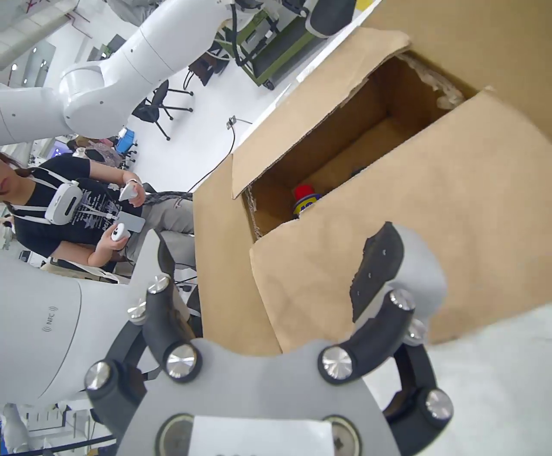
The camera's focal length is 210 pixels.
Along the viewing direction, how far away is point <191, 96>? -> about 2789 millimeters
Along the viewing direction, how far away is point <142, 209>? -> about 929 millimeters
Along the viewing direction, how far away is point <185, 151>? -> about 2339 millimeters
